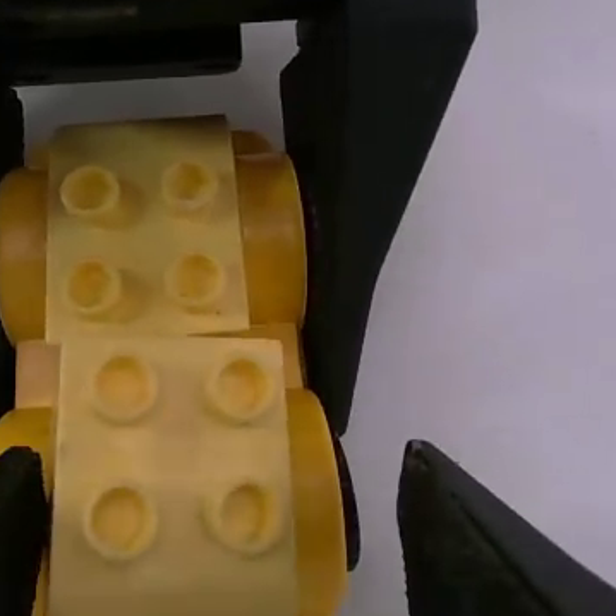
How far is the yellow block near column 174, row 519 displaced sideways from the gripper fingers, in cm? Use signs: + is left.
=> 0.6
